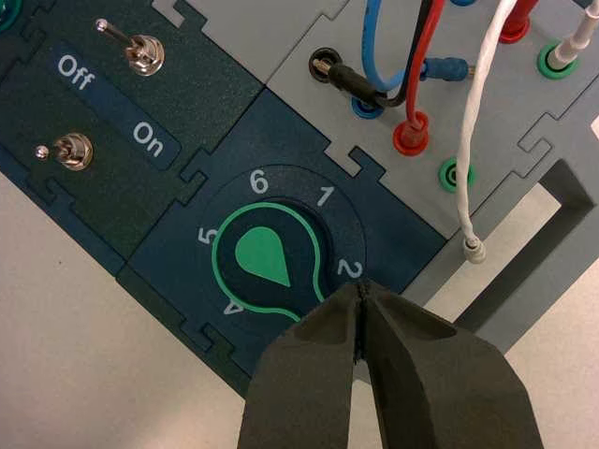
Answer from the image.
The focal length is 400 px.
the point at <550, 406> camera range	22.8 centimeters
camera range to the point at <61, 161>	17.9 centimeters
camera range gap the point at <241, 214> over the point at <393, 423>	5.1 centimeters
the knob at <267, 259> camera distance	15.1 centimeters
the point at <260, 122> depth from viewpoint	16.7 centimeters
